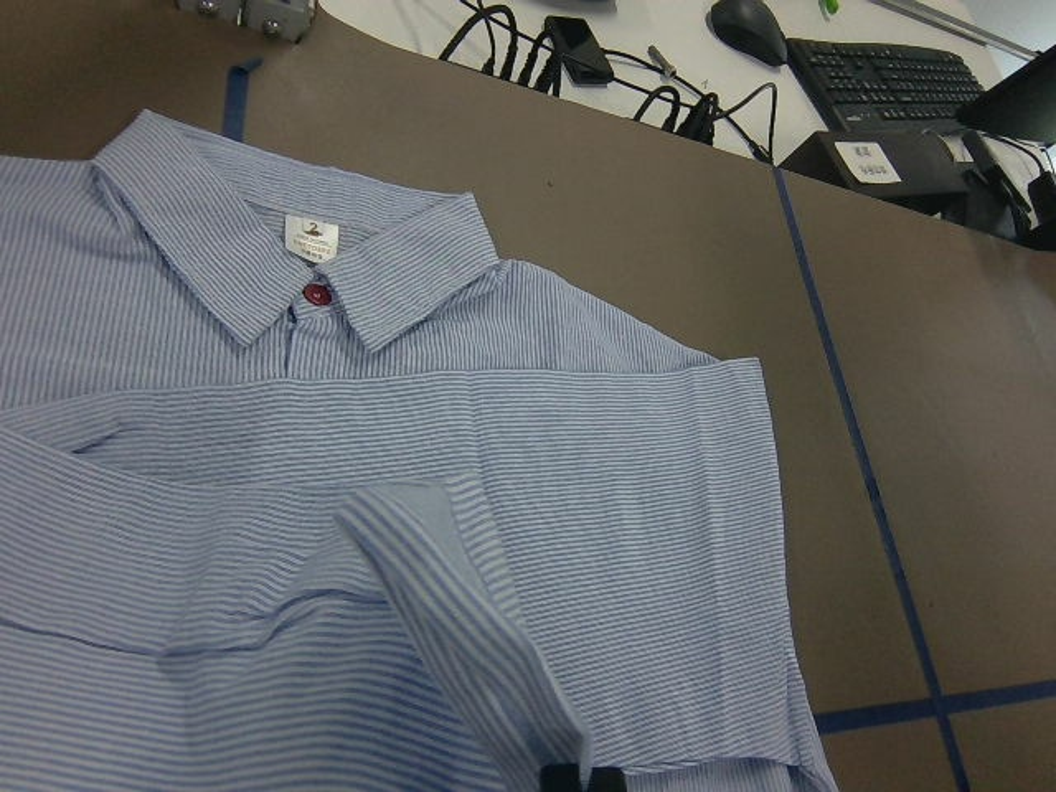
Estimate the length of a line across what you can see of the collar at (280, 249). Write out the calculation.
Actual size ≈ 14.9 cm
Edges: (129, 210), (453, 294)
Size in pixels = √((453 - 129)² + (294 - 210)²) = 335 px
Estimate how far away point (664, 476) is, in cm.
41.3
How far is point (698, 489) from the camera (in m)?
0.418
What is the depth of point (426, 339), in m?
0.382
